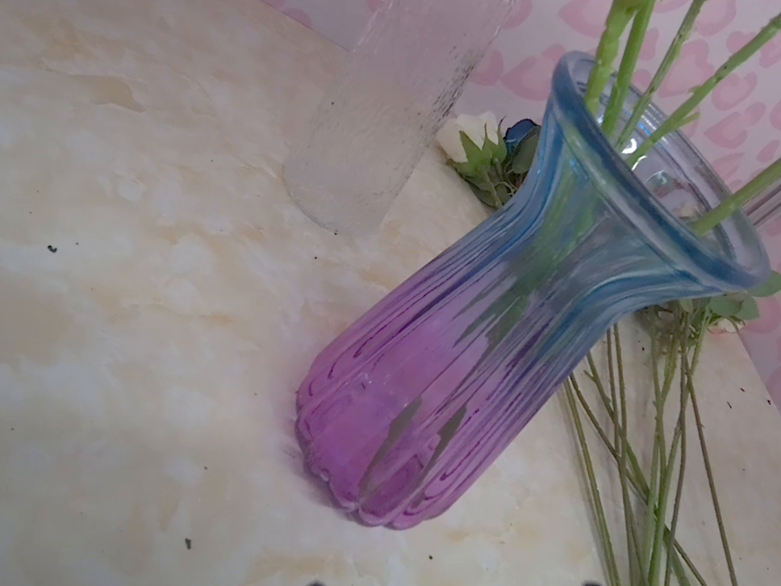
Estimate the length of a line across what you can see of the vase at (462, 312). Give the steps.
Actual span ≈ 22.3 cm
Endpoints: (296, 433), (693, 147)
Span in the image = √((693 - 296)² + (433 - 147)²) = 489 px
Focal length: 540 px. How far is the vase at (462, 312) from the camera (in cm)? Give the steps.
Distance from the camera = focal length × actual span / span in the image = 540 × 22.3 / 489 = 24.6 cm
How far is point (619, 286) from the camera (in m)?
0.183
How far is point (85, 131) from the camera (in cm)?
32.4
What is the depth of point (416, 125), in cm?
35.6
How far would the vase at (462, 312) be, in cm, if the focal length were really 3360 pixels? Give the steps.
Distance from the camera = focal length × actual span / span in the image = 3360 × 22.3 / 489 = 153.2 cm
